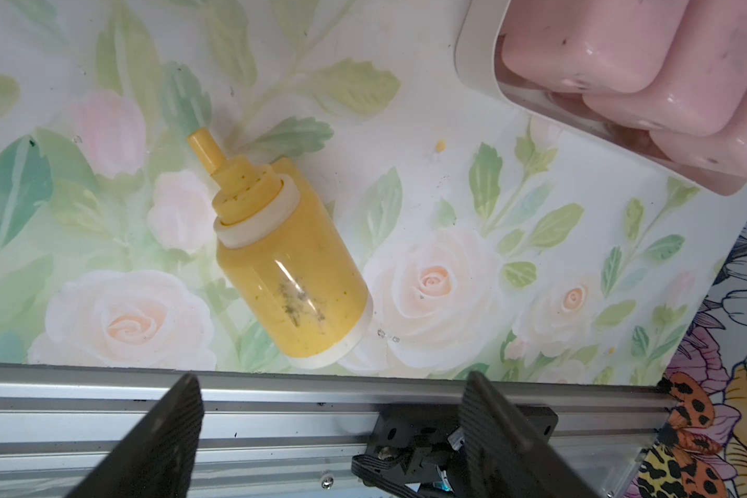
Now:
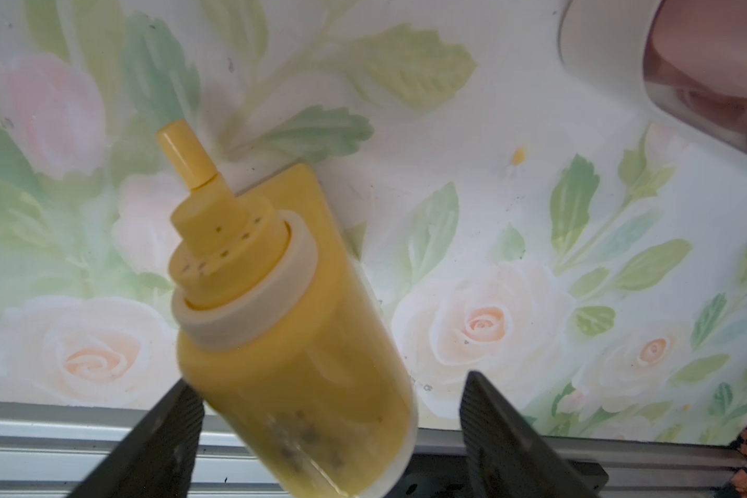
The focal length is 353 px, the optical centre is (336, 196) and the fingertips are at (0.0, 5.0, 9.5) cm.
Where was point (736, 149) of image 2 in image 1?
[592, 133]
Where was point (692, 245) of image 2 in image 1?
[584, 207]
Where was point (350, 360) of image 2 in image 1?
[324, 251]
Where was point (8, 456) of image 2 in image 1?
[56, 418]
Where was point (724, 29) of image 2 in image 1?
[533, 51]
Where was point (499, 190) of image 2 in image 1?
[429, 171]
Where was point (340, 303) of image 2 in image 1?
[316, 218]
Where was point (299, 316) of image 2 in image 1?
[291, 222]
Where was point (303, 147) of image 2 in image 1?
[284, 146]
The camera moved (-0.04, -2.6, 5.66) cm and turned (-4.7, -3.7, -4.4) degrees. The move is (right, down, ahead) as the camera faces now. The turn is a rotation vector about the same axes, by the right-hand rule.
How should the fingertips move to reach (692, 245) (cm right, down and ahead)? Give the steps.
Match in image 1: (584, 207)
Lens distortion: small
Corrected for the turn = (584, 207) rotated by (4.7, 3.7, 4.4) degrees = (619, 199)
Disparity in x = 619 - 692 = -73 px
Pixels from centre = 619 - 336 = 283 px
Depth = (focal length * move right - pixels from centre * move ahead) / disparity = (353 * (-0.04) - 283 * 5.66) / (-73) = (-14.12 - 1601.78) / (-73) = -1615.9 / (-73) = 22.1 cm
Right of the camera: about 22.4 cm
Down from the camera: about 2.9 cm
From the fingertips = (right, down, depth) - fingertips = (22.4, 2.9, 22.1) - (0.0, 5.0, 9.5) = (22.4, -2.1, 12.6) cm
Would closing now pinch that exact spot? no
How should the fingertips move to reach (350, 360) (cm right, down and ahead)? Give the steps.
Match in image 1: (324, 251)
Lens distortion: small
Corrected for the turn = (324, 251) rotated by (4.7, 3.7, 4.4) degrees = (344, 221)
Disparity in y = 221 - 360 = -139 px
Pixels from centre = 221 - 196 = 25 px
Depth = (focal length * move down - pixels from centre * move ahead) / disparity = (353 * (-2.6) - 25 * 5.66) / (-139) = (-917.8 - 141.5) / (-139) = -1059.3 / (-139) = 7.6 cm
Right of the camera: about 0.3 cm
Down from the camera: about 3.3 cm
From the fingertips = (right, down, depth) - fingertips = (0.3, 3.3, 7.6) - (0.0, 5.0, 9.5) = (0.3, -1.7, -1.9) cm
Would closing now pinch that exact spot? no
